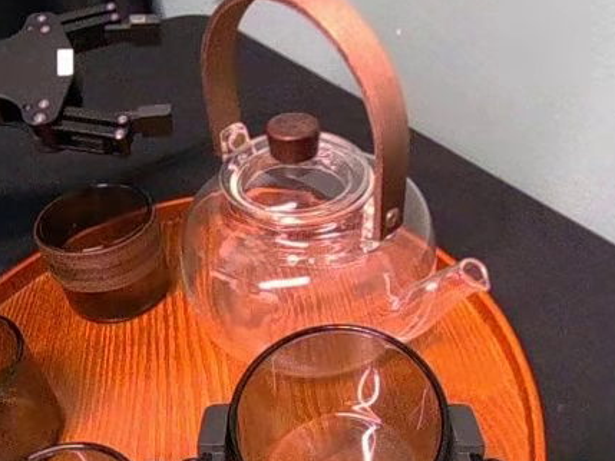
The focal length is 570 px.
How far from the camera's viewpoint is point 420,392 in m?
0.180

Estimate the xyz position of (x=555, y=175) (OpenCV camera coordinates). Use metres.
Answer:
(0.184, -0.041, 0.417)

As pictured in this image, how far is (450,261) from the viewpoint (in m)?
0.357

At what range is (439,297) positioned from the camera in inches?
10.20

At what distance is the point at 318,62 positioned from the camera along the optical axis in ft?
2.091

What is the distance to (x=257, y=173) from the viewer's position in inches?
11.47

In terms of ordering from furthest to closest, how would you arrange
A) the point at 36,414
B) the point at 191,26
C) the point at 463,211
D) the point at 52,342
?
the point at 191,26 → the point at 463,211 → the point at 52,342 → the point at 36,414

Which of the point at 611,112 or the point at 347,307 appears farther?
the point at 611,112

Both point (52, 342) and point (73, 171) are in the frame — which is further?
point (73, 171)

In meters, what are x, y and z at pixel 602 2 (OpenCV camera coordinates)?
(0.178, -0.138, 0.341)

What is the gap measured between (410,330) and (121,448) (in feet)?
0.514

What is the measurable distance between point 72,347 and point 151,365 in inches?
2.09

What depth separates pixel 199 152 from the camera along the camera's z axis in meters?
0.516

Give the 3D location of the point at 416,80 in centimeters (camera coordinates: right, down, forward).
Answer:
(9.8, -13.4, 51.1)

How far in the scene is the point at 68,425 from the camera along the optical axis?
0.290 meters

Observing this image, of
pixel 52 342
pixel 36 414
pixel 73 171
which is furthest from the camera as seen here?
pixel 73 171

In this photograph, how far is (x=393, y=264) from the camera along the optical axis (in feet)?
0.897

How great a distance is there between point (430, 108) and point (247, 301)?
0.302m

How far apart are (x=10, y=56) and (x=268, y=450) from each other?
0.898ft

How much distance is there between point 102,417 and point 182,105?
14.86 inches

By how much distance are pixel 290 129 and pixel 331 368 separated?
12.6 centimetres

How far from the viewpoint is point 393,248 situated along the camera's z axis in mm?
274

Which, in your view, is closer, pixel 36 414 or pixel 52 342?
pixel 36 414
